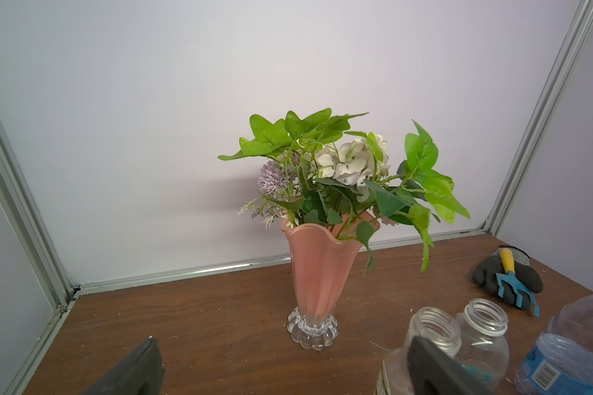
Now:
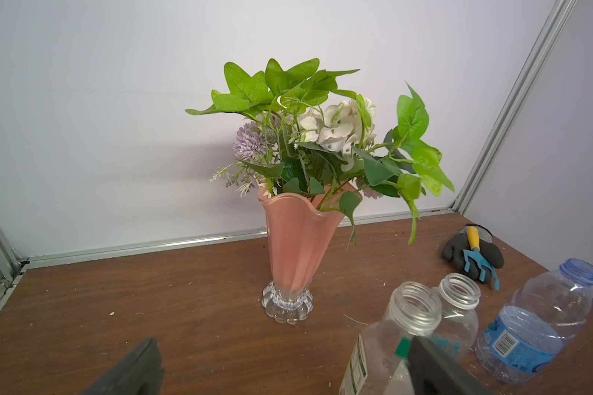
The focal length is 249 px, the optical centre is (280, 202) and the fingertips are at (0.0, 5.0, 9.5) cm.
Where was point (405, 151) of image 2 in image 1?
[417, 182]
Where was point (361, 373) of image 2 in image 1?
out of view
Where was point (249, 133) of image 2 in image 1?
[272, 169]
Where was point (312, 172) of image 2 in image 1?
[330, 203]
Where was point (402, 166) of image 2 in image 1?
[416, 195]
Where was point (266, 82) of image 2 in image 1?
[286, 128]
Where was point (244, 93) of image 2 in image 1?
[267, 137]
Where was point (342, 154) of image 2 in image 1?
[357, 186]
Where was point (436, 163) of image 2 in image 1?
[449, 192]
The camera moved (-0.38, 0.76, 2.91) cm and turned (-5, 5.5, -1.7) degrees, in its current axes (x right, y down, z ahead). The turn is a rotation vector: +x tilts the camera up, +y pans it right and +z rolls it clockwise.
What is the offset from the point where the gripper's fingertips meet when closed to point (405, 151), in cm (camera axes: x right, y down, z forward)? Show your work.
In image 1: (417, 182)
Lens distortion: small
Corrected for the turn = (417, 182) rotated by (5, -5.5, 1.7) degrees = (389, 165)
Parallax in x = 389 - 405 = -16 px
Pixels from centre = 389 - 280 = 109 px
Depth = (focal length · move right - pixels from centre · move ahead) / parallax = (249 · (-0.38) - 109 · 2.91) / (-16) = (-94.62 - 317.19) / (-16) = -411.81 / (-16) = 25.7 cm
Right of the camera ≈ 12.9 cm
Down from the camera ≈ -5.0 cm
From the fingertips = (right, down, depth) - fingertips = (12.9, -5.0, 25.7) - (0.0, 5.0, 9.5) = (12.9, -10.0, 16.2) cm
Is that point where the fingertips would close? no
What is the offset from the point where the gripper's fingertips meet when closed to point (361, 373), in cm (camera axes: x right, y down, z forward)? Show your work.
In image 1: out of view, so can't triangulate
Depth ≈ 25.0 cm
Right of the camera ≈ 8.2 cm
Down from the camera ≈ 16.0 cm
From the fingertips = (right, down, depth) - fingertips = (8.2, 16.0, 25.0) - (0.0, 5.0, 9.5) = (8.2, 11.0, 15.5) cm
Is that point where the fingertips would close? no
